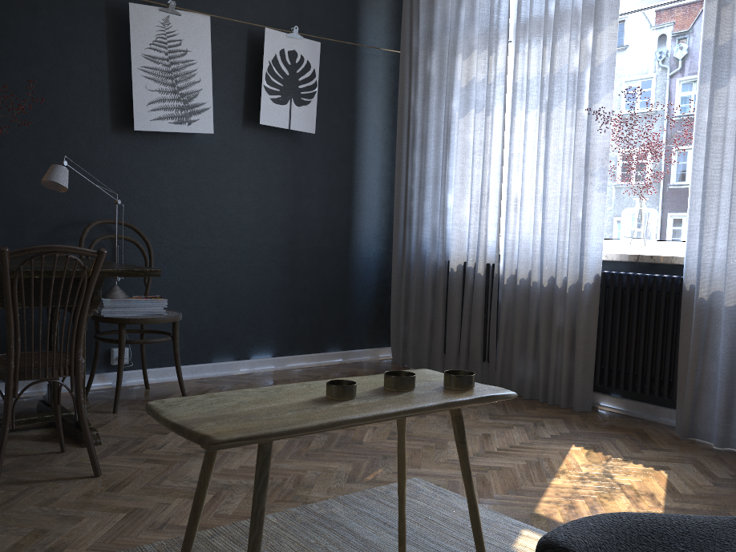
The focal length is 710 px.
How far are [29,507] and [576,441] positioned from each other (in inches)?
86.8

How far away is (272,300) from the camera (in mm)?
4535

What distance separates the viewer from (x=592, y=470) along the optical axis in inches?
109

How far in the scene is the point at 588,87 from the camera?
3.69m

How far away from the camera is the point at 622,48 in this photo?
3977mm

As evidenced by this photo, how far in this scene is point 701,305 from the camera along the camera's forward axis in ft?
10.5

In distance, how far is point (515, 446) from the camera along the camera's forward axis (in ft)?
9.99

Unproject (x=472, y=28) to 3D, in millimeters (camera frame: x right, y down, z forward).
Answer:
(633, -1498, 4347)

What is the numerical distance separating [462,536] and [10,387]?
152 centimetres

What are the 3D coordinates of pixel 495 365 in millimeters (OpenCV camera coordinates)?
(796, 559, 4417)

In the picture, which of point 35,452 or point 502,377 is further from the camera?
point 502,377

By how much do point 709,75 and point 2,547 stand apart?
3.27 meters

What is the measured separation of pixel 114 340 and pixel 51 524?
1426 millimetres

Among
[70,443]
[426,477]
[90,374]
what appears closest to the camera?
[426,477]

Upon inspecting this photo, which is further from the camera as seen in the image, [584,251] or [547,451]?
[584,251]

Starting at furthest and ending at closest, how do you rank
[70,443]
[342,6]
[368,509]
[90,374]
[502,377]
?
1. [342,6]
2. [502,377]
3. [90,374]
4. [70,443]
5. [368,509]

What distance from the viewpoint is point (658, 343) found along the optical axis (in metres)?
3.42

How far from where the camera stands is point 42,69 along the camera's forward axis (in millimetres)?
3599

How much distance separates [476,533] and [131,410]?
2281 millimetres

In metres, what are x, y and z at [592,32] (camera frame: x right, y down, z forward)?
(1.15, -1.25, 3.68)

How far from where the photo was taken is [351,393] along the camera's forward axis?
145cm

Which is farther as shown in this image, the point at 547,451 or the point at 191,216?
the point at 191,216

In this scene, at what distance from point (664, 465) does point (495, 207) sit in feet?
6.10
